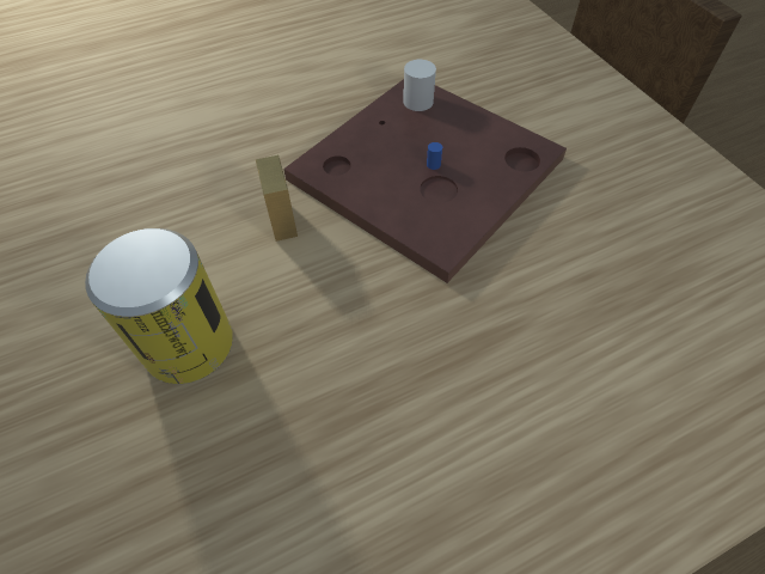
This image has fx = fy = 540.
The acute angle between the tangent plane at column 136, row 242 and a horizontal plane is 0°.
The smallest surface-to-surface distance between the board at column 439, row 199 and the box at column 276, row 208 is 22 mm.
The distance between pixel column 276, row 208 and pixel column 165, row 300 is 161 mm.
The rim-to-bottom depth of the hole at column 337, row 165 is 6 mm.
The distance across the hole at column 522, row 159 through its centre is 36 mm.
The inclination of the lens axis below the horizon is 55°.
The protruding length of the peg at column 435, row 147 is 23 mm.
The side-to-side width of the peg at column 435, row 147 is 14 mm.
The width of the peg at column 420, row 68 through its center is 34 mm.
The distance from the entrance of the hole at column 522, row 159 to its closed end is 8 mm.
